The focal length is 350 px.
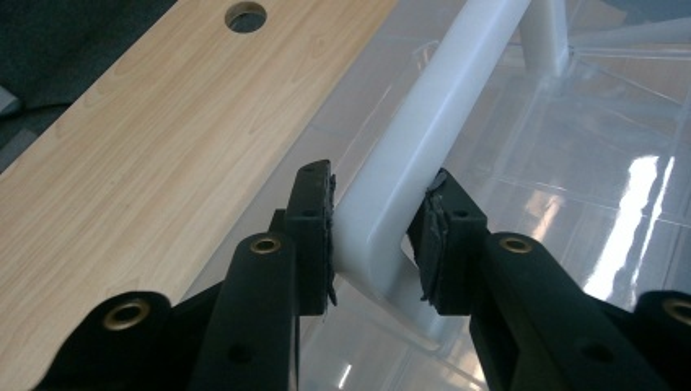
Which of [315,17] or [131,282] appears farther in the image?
[315,17]

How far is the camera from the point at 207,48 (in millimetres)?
398

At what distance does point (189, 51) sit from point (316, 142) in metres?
0.187

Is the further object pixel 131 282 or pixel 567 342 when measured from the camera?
pixel 131 282

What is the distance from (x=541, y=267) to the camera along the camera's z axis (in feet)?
0.225

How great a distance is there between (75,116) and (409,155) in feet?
1.339

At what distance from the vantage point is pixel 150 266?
1.041ft

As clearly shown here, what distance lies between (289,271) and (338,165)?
11.31 inches

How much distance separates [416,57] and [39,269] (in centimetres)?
42.8

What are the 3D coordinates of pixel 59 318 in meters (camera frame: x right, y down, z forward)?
(-0.245, 0.107, 0.302)

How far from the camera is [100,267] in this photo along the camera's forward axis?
31.6 cm

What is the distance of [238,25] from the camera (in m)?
0.420

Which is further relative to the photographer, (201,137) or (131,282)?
(201,137)

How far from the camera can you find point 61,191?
33.9cm

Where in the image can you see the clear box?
(636, 196)

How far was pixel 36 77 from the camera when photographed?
114.1cm

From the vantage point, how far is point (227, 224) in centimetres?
33.1

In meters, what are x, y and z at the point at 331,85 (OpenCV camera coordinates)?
(-0.013, -0.119, 0.383)
